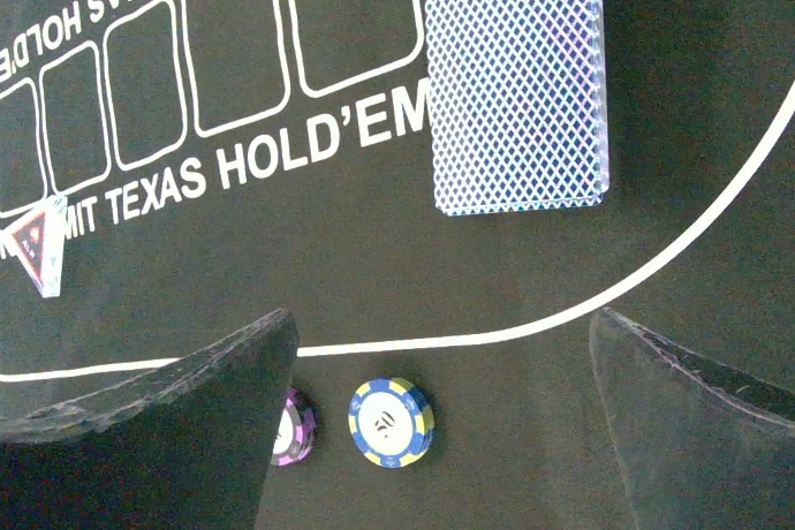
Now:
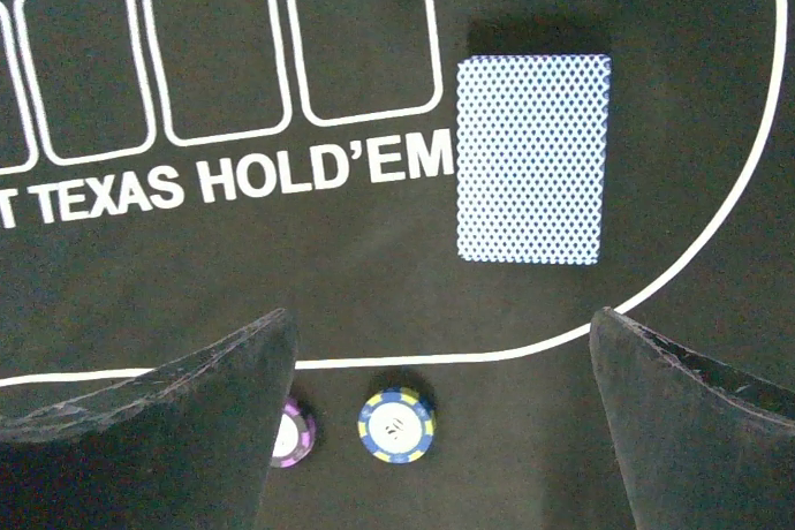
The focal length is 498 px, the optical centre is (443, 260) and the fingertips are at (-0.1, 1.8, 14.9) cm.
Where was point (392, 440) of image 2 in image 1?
[382, 439]
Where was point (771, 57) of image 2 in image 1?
out of view
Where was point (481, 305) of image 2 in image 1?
[473, 276]
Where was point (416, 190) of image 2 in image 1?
[403, 148]
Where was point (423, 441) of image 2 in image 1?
[414, 441]
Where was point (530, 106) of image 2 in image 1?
[500, 32]
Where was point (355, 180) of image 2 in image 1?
[346, 147]
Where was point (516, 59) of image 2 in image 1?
out of view
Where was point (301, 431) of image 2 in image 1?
[295, 424]
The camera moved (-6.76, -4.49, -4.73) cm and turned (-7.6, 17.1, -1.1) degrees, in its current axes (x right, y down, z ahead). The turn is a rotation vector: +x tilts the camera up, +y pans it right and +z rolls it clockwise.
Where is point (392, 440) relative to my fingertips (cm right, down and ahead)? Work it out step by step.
In image 1: (382, 439)
Lens distortion: small
Without the rotation = (382, 439) rotated by (7.6, -17.1, 1.1) degrees = (223, 376)
Shift in x = 223 - 392 = -169 px
Pixels from centre = 223 - 443 = -220 px
Depth = (focal length × move right - pixels from centre × move ahead) / shift = (498 × (-6.76) - (-220) × (-4.73)) / (-169) = (-3366.48 - 1040.6) / (-169) = -4407.08 / (-169) = 26.1 cm
Right of the camera = (x - centre x) × depth / focal length = (392 - 443) × 26.1 / 498 = -2.7 cm
Down from the camera = (y - centre y) × depth / focal length = (440 - 260) × 26.1 / 498 = 9.4 cm
Offset = (right, down, depth) - fingertips = (-2.7, 9.4, 26.1) - (-0.1, 1.8, 14.9) = (-2.6, 7.6, 11.2) cm
Between the fingers? no
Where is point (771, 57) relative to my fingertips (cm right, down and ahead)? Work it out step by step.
In image 1: out of view, so can't triangulate
Depth ≈ 21.4 cm
Right of the camera ≈ 14.3 cm
Down from the camera ≈ -8.9 cm
Offset = (right, down, depth) - fingertips = (14.3, -8.9, 21.4) - (-0.1, 1.8, 14.9) = (14.4, -10.7, 6.5) cm
Between the fingers? no
